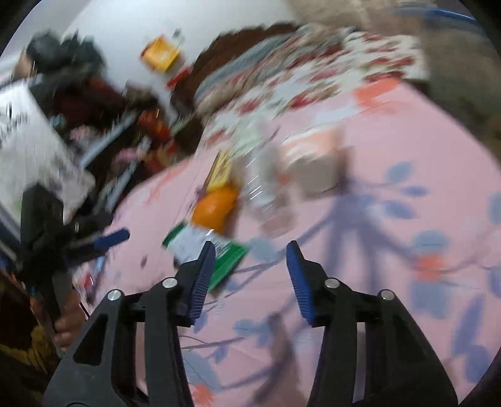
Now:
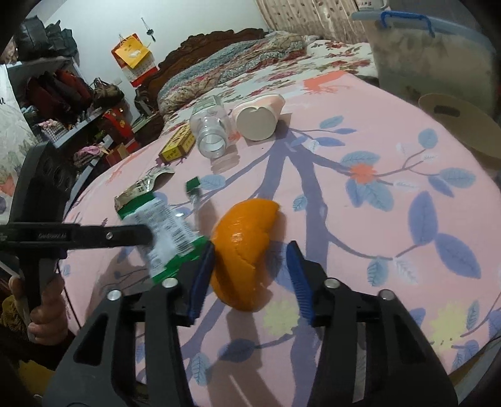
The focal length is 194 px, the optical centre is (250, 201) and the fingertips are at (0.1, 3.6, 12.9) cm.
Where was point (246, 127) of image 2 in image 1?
[303, 180]
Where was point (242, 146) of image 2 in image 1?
[297, 197]
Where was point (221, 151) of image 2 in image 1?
[273, 204]
